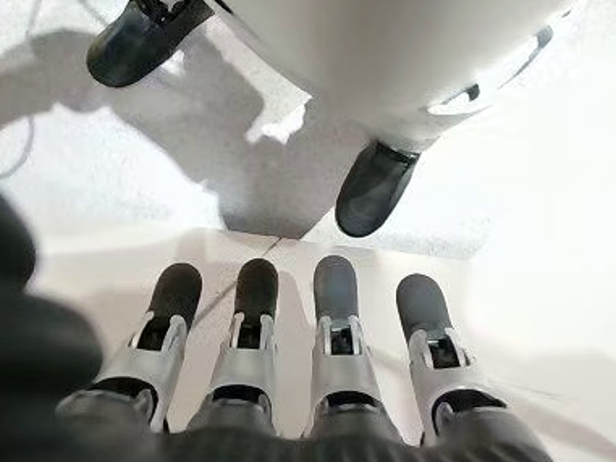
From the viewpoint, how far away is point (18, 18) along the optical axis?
60.4 cm

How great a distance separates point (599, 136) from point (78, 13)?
638mm

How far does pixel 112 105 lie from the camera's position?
596mm

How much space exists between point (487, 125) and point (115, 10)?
1.541 ft

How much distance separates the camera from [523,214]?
1.971ft

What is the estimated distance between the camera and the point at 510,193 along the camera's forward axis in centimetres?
60.0

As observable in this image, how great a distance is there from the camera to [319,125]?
0.58 metres

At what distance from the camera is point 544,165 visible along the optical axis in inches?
23.40

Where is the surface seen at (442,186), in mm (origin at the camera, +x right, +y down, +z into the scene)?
(165, -53, 609)

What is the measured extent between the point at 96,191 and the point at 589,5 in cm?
61.4

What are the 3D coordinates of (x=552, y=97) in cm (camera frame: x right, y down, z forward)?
(28.2, -15.3, 59.0)

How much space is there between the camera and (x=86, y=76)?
1.963 ft

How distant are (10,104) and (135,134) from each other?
0.17m

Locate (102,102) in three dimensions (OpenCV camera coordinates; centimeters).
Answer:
(-25.5, -15.9, 59.7)

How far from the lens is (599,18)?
0.58m

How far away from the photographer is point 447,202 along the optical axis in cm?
60.9

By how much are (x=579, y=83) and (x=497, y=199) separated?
15.5 centimetres
